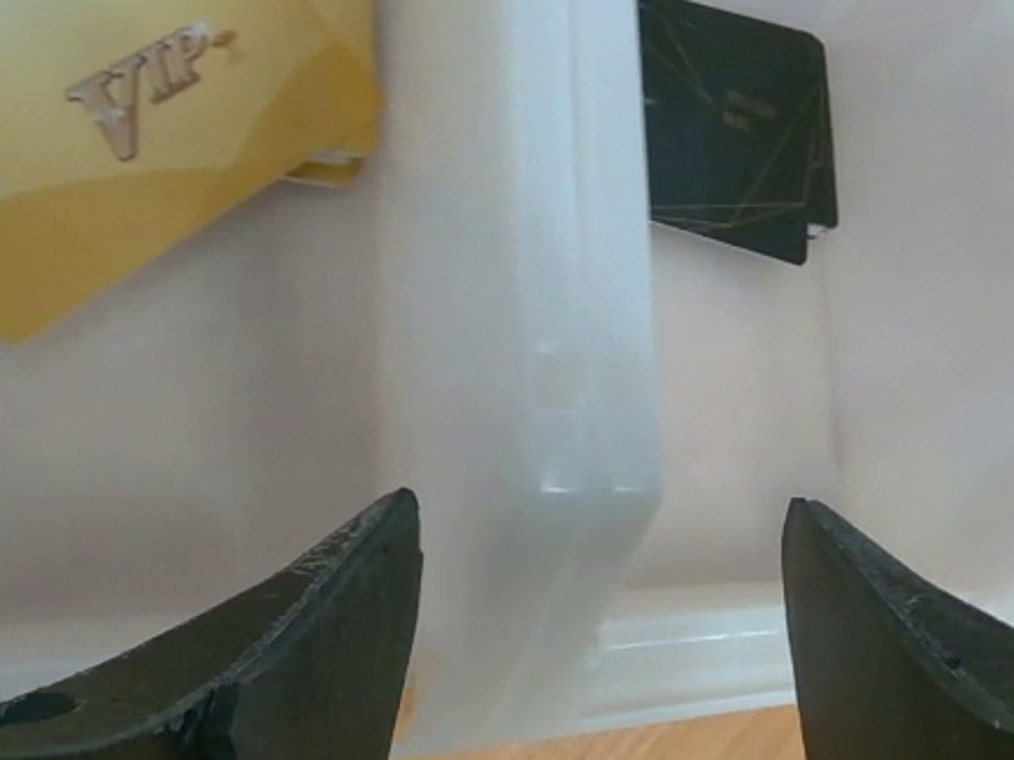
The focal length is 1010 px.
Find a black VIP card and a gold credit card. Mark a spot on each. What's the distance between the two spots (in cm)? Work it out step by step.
Black VIP card: pixel (733, 70), depth ≈ 24.4 cm
Gold credit card: pixel (54, 122), depth ≈ 17.5 cm
Gap in the image plane ≈ 13.1 cm
Depth gap = 24.4 - 17.5 = 6.9 cm
Distance = sqrt(gap in the image plane^2 + depth gap^2) = sqrt(13.1^2 + 6.9^2) = 14.8 cm
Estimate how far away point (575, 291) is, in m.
0.146
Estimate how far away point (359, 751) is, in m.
0.111
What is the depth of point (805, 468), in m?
0.256
